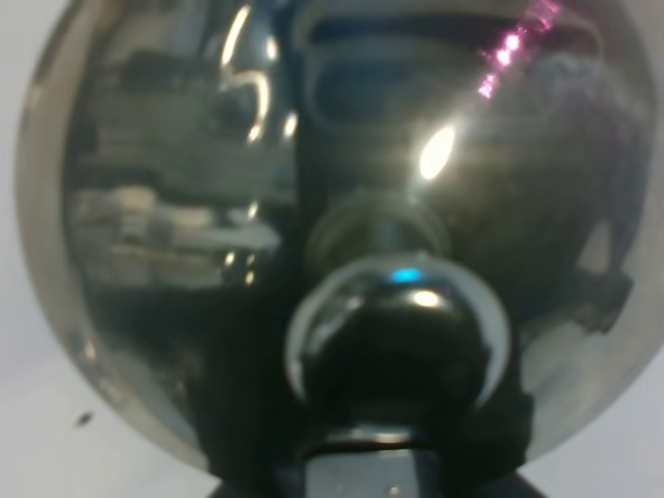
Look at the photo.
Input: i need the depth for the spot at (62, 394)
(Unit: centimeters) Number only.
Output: 20.9
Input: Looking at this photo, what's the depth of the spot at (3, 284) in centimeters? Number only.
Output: 17.9
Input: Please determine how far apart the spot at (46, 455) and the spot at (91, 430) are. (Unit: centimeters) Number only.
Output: 1.6
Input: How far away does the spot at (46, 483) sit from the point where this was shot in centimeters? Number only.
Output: 21.7
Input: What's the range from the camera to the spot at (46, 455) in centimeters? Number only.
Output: 21.3
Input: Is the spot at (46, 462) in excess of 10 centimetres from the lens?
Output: yes
